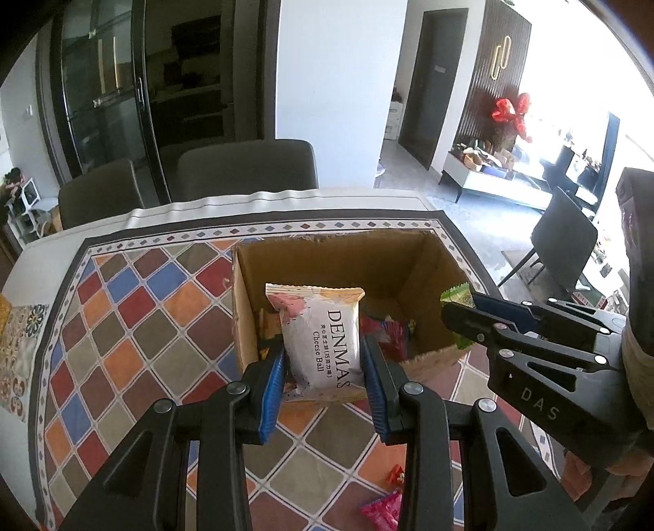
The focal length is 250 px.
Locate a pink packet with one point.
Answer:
(382, 513)

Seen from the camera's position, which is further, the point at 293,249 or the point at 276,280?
the point at 276,280

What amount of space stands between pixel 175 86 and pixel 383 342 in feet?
11.603

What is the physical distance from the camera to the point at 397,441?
6.3 cm

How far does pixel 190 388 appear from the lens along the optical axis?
27.7 centimetres

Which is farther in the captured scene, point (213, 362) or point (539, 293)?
point (539, 293)

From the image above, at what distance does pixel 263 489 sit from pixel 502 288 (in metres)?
1.823

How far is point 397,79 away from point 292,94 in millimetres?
2773

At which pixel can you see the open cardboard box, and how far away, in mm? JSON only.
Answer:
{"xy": [442, 262], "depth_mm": 276}

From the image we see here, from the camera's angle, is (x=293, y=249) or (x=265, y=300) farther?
(x=265, y=300)

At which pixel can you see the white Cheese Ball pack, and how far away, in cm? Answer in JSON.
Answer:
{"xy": [321, 335], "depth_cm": 10.5}

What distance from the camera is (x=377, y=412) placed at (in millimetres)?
76

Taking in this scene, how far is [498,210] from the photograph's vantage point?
2175 mm

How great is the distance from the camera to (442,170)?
223.9 cm

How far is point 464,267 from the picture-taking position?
470mm

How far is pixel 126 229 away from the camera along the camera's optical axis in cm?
47.0

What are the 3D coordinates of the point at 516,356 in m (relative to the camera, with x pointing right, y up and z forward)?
(0.083, -0.034, 0.081)

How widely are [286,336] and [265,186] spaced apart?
1.858ft

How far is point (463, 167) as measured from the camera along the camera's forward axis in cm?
186.5

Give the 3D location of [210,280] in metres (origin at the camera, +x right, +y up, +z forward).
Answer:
(-0.193, -0.004, 0.397)
